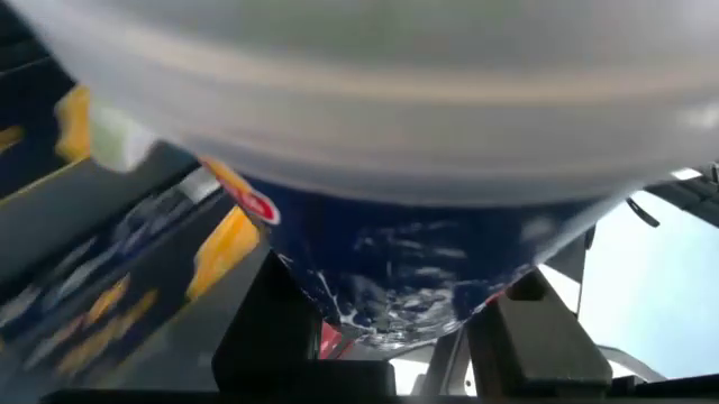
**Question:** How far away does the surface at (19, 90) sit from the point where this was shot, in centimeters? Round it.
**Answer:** 28 cm

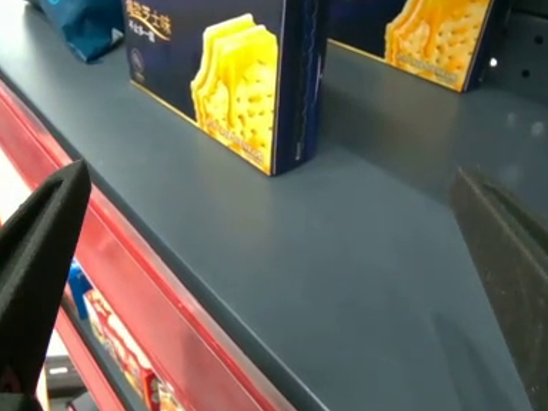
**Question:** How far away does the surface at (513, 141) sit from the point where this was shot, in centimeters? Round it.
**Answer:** 33 cm

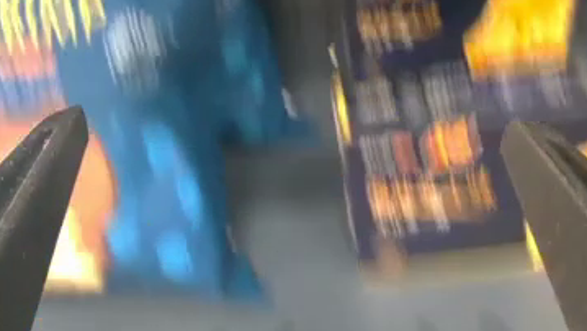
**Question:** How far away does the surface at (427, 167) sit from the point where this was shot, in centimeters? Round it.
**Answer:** 26 cm

